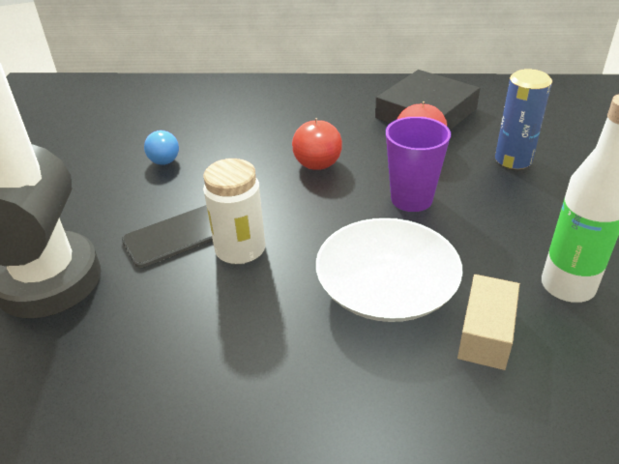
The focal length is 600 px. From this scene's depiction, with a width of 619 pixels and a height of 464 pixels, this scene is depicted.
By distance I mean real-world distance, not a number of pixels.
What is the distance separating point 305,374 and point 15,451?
0.277 m

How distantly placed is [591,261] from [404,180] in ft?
0.794

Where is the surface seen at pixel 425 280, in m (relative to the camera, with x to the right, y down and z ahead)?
(0.134, 0.057, 0.697)

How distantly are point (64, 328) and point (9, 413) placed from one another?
0.109 metres

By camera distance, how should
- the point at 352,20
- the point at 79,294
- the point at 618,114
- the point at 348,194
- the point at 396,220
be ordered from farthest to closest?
the point at 352,20 > the point at 348,194 > the point at 396,220 > the point at 79,294 > the point at 618,114

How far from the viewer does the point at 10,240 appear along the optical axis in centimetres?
61.4

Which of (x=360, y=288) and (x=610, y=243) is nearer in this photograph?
(x=610, y=243)

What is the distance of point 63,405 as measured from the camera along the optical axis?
589mm

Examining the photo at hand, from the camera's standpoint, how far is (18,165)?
59.4 cm

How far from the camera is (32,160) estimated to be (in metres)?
0.613

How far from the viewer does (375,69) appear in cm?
132.3

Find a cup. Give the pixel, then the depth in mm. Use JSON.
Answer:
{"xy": [414, 163], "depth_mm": 743}

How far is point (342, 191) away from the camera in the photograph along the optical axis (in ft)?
2.766

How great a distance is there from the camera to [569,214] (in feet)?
2.020

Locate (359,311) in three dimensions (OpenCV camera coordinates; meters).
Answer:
(0.051, 0.082, 0.620)

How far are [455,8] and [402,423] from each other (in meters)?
0.942

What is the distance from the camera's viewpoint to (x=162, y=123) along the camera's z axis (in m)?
1.010

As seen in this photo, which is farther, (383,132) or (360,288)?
(383,132)

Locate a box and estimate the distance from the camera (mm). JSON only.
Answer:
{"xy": [433, 94], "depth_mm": 972}
